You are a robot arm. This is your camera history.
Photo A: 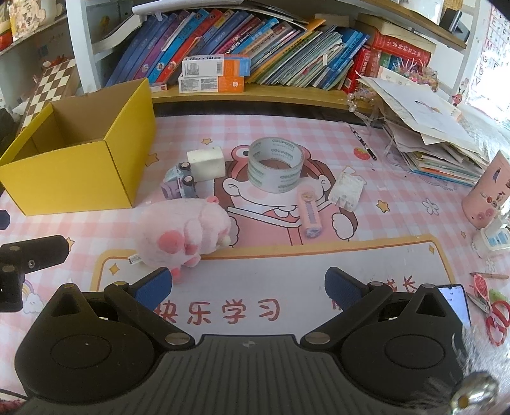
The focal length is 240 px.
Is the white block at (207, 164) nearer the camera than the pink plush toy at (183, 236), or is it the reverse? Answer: the pink plush toy
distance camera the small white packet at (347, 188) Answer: about 13 inches
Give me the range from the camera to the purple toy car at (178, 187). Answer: about 11 inches
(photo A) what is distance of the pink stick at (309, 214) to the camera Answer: about 12 inches
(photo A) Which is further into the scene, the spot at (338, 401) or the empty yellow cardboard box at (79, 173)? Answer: the empty yellow cardboard box at (79, 173)
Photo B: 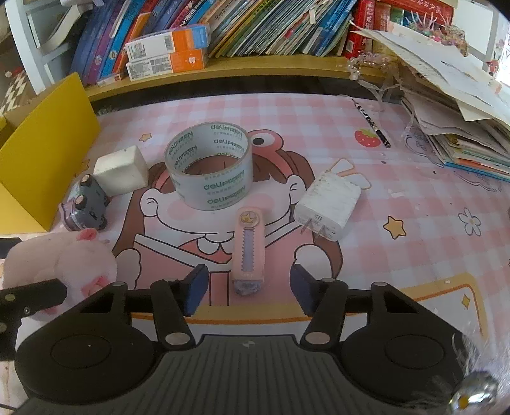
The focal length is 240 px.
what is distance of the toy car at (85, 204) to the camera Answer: about 7 inches
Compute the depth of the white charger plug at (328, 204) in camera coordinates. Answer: about 7 inches
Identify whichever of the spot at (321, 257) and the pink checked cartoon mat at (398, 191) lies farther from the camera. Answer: the pink checked cartoon mat at (398, 191)
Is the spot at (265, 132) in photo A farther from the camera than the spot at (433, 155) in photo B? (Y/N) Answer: Y
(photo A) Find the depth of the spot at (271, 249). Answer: about 11 inches
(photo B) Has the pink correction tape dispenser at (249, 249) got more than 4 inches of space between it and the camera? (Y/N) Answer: Y
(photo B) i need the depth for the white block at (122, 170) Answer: about 9 inches
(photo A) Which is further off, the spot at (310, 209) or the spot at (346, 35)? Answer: the spot at (346, 35)
